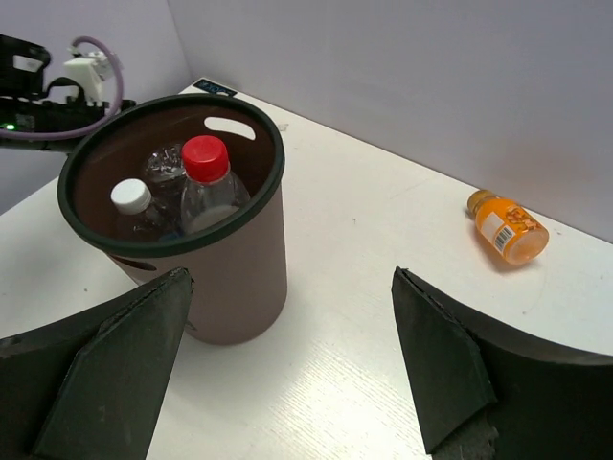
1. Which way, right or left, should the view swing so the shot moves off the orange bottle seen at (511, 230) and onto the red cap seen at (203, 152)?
Left
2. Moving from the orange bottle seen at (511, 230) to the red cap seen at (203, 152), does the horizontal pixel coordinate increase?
No
